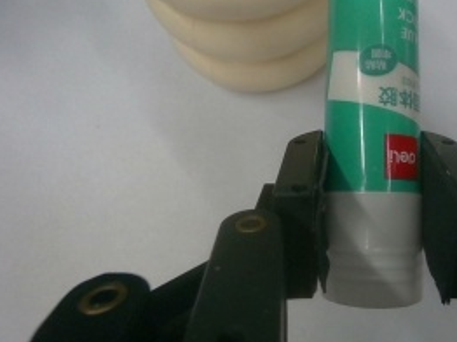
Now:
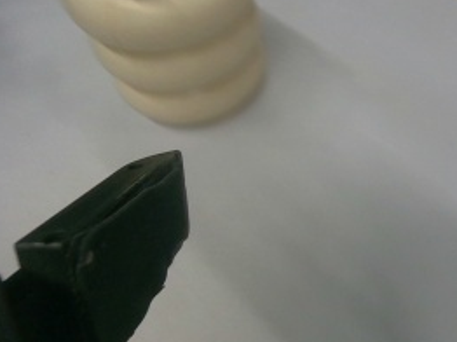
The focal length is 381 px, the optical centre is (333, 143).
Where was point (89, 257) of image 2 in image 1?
on the gripper
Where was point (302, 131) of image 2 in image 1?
hidden
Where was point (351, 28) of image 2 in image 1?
out of view
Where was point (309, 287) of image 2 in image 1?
[367, 309]
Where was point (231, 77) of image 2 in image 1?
[307, 44]
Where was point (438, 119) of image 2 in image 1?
out of view
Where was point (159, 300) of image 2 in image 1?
hidden
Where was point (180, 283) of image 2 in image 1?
hidden
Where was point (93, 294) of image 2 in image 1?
on the gripper
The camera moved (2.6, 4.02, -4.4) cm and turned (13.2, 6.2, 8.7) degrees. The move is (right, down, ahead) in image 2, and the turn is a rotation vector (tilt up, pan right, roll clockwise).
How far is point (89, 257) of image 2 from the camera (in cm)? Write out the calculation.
In image 1: it moves with the camera, so can't triangulate
Estimated depth ~ 5.7 cm
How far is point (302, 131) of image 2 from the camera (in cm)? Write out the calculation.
In image 1: hidden, so can't triangulate
Estimated depth ~ 26.1 cm
